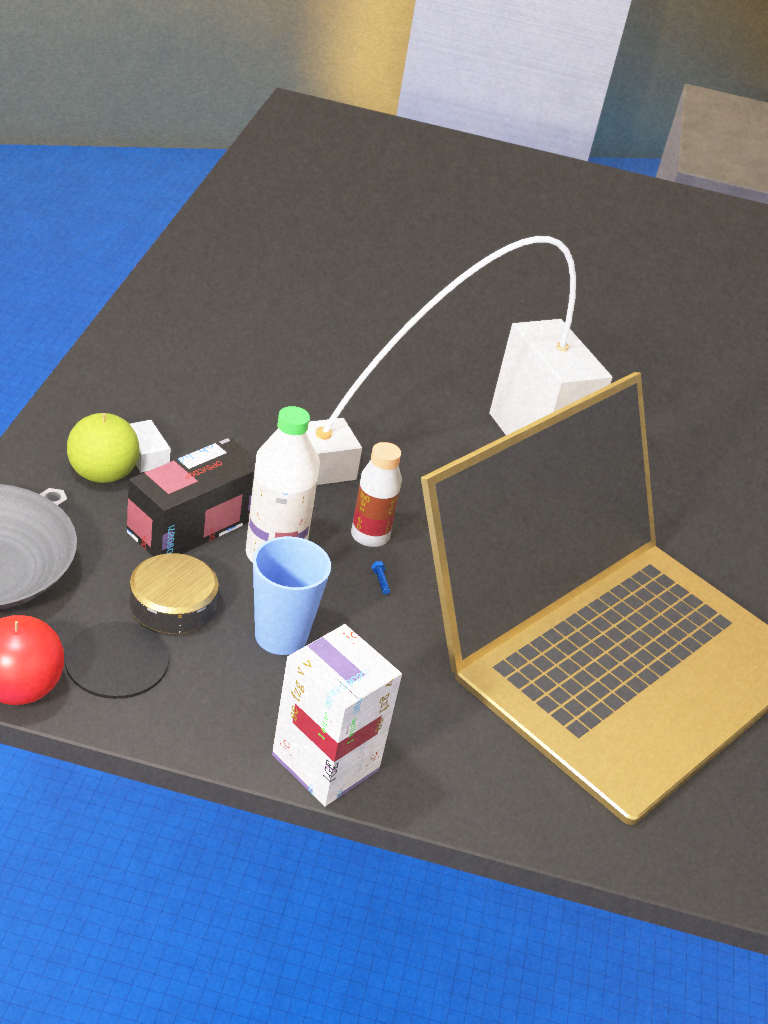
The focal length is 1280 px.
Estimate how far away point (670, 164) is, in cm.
319.0
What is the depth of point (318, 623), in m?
1.28
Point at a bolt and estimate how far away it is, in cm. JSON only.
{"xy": [379, 571], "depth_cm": 134.2}
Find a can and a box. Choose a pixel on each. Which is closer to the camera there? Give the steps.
Can: at (173, 593), depth ≈ 123.4 cm
Box: at (335, 713), depth ≈ 104.5 cm
Compare the depths: 104.5 < 123.4
Closer to the camera: box
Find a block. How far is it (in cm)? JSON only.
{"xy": [150, 446], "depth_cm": 141.5}
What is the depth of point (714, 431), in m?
1.66
